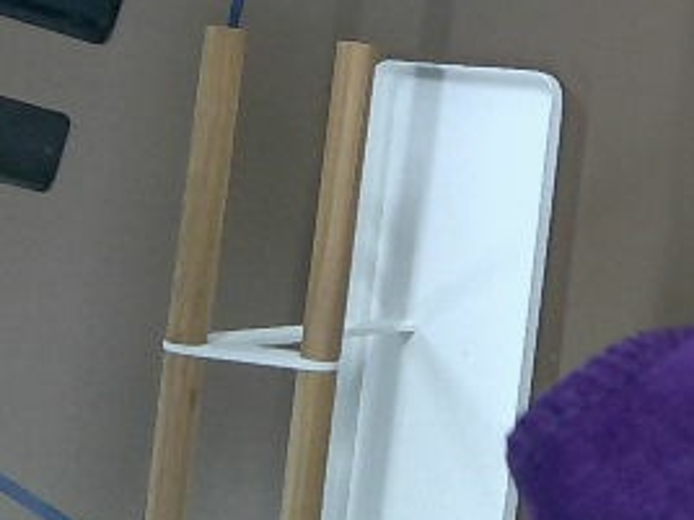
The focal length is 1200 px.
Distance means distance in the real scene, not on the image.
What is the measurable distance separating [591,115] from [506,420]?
137mm

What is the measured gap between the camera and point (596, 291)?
49.3cm

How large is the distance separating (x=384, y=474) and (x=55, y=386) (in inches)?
10.76

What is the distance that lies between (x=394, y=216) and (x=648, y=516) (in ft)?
1.262

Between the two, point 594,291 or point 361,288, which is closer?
point 594,291

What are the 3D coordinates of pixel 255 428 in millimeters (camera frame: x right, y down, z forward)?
(-46, 85, 641)

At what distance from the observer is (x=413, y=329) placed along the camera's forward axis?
562mm

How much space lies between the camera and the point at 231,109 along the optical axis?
1.511ft

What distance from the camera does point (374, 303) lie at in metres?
0.580

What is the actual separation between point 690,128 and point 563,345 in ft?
0.354

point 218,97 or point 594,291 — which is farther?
point 594,291

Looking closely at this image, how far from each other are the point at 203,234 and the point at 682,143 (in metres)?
0.190

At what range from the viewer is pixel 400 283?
56.8cm

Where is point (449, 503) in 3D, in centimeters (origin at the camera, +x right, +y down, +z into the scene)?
(4.6, 10.8, 54.9)

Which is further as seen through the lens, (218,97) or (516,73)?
(516,73)

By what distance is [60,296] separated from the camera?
766 mm

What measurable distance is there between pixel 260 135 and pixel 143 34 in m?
0.121

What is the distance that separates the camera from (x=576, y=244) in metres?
0.500

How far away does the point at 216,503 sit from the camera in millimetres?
662

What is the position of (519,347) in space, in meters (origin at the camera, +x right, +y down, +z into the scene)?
(0.074, 0.038, 0.519)

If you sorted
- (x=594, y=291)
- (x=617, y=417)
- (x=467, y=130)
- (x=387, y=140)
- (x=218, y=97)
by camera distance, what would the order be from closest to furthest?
(x=617, y=417) → (x=218, y=97) → (x=594, y=291) → (x=467, y=130) → (x=387, y=140)

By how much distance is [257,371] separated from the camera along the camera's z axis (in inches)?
25.16

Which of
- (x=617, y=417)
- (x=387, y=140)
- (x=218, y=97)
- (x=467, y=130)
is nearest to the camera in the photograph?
(x=617, y=417)
